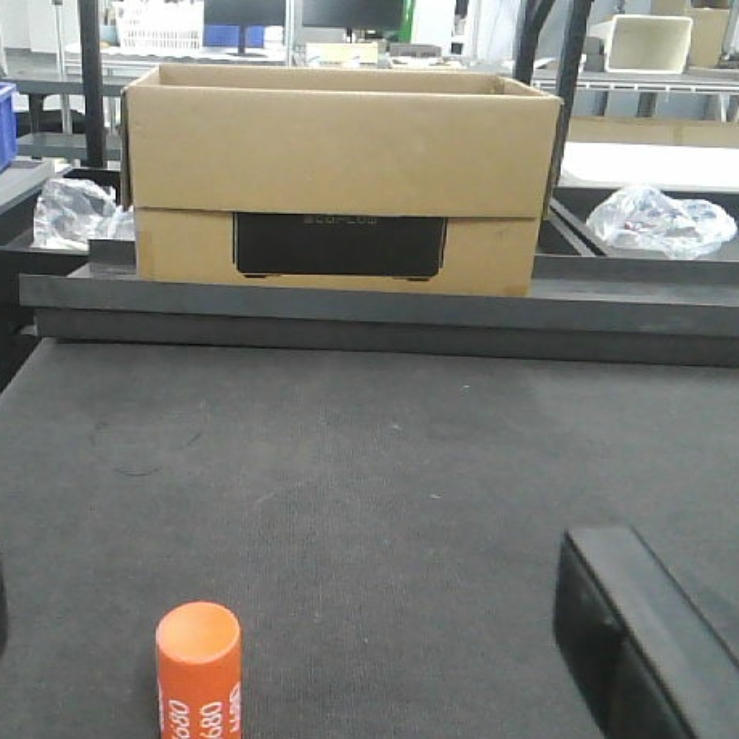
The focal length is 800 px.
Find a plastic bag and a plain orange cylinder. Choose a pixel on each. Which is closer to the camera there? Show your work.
Plastic bag: pixel (638, 217), depth: about 158.8 cm
Plain orange cylinder: pixel (200, 633), depth: about 41.9 cm
Comparison: 41.9 < 158.8
Answer: plain orange cylinder
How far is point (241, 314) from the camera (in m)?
0.897
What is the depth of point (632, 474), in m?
0.709
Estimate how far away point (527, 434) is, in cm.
76.4
